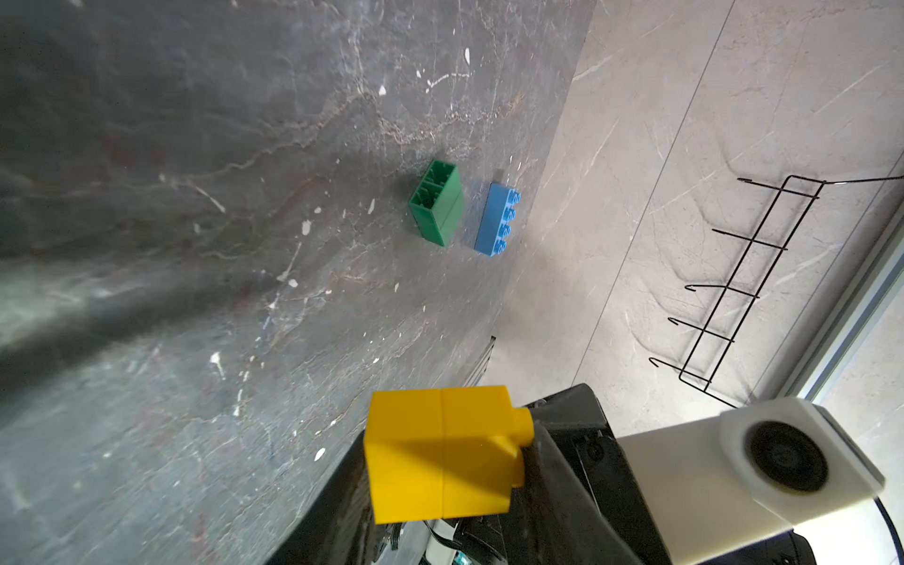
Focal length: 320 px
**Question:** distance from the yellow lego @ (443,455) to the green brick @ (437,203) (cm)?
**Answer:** 11.9 cm.

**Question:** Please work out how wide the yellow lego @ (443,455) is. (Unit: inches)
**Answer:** 1.6 in.

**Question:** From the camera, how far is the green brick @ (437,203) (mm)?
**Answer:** 171 mm.

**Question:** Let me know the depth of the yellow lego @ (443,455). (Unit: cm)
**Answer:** 8.2 cm.

